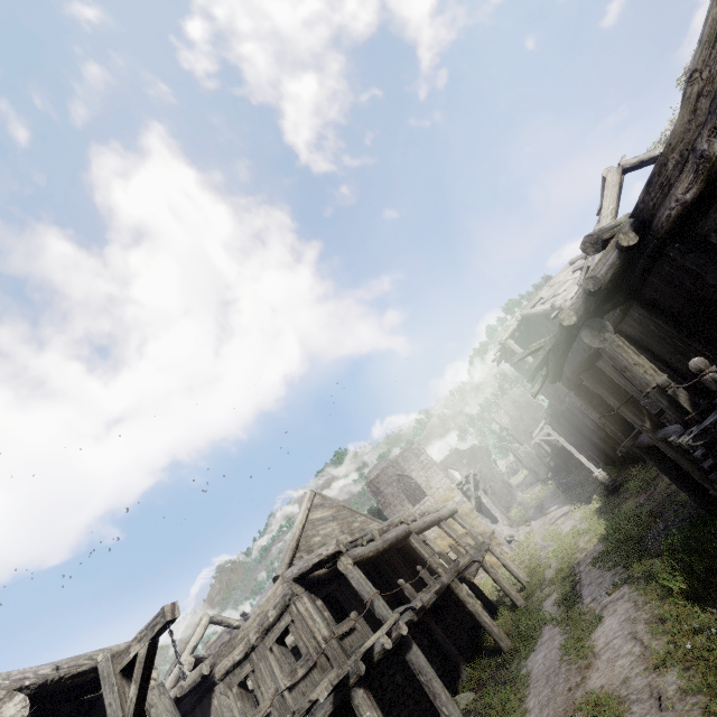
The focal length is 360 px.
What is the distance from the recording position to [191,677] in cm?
1186

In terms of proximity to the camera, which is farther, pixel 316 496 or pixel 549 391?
pixel 549 391

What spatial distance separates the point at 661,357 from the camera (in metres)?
9.95

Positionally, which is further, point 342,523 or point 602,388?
point 342,523

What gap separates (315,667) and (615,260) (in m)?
13.0

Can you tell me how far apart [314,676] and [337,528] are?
5815 mm

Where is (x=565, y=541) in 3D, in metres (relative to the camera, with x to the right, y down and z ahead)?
(10.58, 9.37, 18.34)

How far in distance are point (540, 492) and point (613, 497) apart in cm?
2451

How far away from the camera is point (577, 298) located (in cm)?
702

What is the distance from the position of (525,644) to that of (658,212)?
1116 centimetres

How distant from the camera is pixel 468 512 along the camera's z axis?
28266 millimetres

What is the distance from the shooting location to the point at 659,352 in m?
9.80

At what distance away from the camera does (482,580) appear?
1038 inches

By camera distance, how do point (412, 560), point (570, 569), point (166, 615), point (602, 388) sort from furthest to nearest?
point (412, 560) → point (570, 569) → point (602, 388) → point (166, 615)

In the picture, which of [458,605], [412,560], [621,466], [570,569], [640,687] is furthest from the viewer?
[621,466]

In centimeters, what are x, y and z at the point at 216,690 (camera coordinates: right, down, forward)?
(-476, 1115, 1204)

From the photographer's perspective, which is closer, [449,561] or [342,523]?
[449,561]

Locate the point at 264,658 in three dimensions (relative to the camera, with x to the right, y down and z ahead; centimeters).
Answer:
(-298, 955, 1143)

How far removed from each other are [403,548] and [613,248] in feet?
53.5

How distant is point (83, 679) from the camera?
6422 millimetres

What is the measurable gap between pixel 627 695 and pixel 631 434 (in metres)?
6.27

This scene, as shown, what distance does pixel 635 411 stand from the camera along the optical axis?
796 centimetres

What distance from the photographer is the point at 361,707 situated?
7.21 metres
